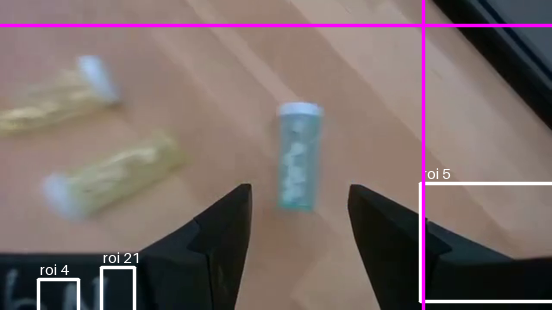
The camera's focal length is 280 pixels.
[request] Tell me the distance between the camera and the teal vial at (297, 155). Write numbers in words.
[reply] seventeen centimetres
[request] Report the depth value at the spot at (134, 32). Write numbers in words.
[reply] eighteen centimetres
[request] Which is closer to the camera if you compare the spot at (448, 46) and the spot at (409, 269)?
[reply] the spot at (409, 269)
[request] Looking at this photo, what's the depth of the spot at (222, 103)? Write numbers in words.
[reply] eighteen centimetres
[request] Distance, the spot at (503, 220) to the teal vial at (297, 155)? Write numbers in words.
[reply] seventeen centimetres
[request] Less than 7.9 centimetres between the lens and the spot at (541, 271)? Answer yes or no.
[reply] yes
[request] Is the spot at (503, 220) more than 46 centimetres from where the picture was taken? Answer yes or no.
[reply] no
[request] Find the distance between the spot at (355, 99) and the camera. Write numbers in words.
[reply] twenty centimetres
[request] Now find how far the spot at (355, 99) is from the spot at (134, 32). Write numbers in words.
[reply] sixteen centimetres
